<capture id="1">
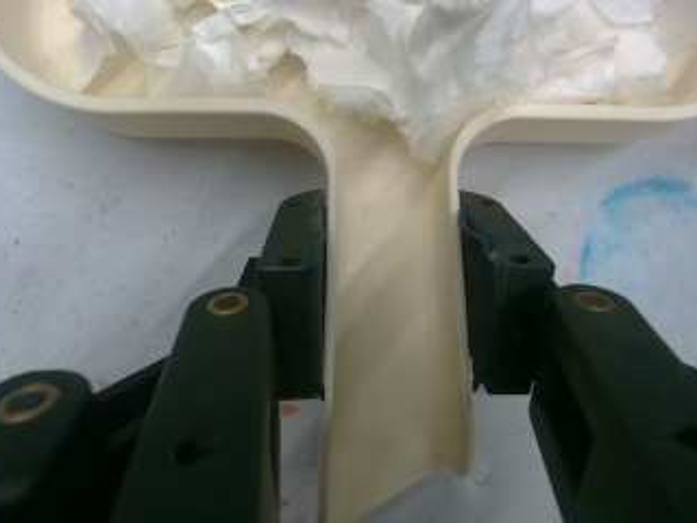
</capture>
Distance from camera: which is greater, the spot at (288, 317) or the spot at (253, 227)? spot at (253, 227)
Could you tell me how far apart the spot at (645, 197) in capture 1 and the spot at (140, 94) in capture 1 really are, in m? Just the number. 0.125
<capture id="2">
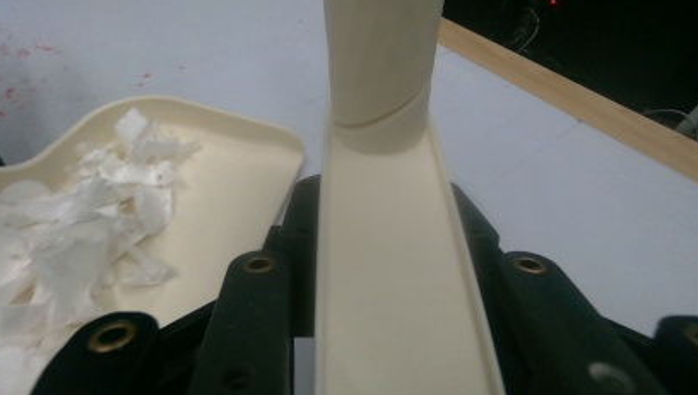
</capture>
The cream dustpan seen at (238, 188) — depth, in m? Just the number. 0.189
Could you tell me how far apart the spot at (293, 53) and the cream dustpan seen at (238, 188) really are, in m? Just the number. 0.151
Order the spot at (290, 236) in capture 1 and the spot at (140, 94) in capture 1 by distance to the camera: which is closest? spot at (290, 236) in capture 1
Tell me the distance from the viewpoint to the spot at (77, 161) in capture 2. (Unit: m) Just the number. 0.178
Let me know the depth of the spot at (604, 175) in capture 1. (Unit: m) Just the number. 0.119
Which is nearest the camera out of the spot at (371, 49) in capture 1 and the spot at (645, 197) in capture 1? spot at (371, 49) in capture 1
